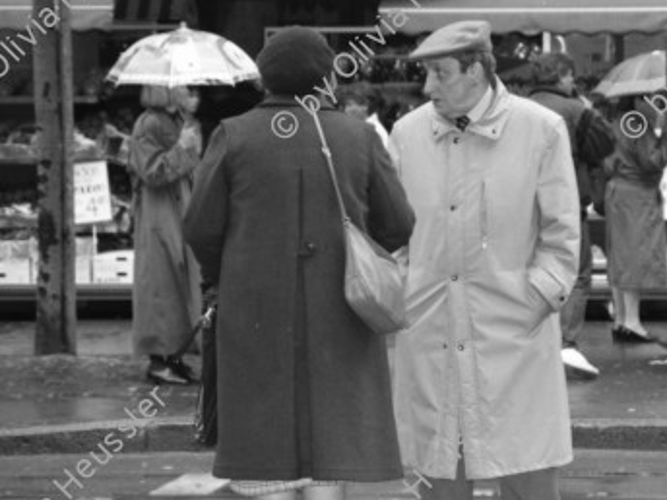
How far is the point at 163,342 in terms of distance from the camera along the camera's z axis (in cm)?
1150

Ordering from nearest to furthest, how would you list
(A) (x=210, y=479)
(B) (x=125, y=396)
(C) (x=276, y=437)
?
(C) (x=276, y=437)
(A) (x=210, y=479)
(B) (x=125, y=396)

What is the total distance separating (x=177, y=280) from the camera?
11548mm

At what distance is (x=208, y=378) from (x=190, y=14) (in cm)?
1127

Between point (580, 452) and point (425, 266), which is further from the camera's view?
point (580, 452)

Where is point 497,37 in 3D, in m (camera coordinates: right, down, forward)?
(1.32, -1.71, 16.18)

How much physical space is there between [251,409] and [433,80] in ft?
4.04

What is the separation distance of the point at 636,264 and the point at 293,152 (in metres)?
7.50

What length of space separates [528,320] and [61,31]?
6742 millimetres

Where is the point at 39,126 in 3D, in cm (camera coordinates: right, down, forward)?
(-181, -76, 1245)

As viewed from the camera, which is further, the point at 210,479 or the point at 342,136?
the point at 210,479

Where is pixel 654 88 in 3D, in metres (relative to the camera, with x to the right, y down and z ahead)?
(2.10, -1.06, 13.12)

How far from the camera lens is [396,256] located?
6.45 meters

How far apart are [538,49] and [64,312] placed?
17.7 ft

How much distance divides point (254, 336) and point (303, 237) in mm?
321

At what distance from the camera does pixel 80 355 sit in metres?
13.0

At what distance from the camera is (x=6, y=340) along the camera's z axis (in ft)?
47.2

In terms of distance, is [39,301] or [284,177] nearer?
[284,177]

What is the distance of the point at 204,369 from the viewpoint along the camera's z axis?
6.13 meters

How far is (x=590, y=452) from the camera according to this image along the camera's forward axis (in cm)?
976

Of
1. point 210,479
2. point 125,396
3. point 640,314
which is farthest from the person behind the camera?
point 640,314

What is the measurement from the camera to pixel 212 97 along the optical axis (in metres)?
16.8

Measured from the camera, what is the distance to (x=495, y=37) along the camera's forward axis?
53.1ft
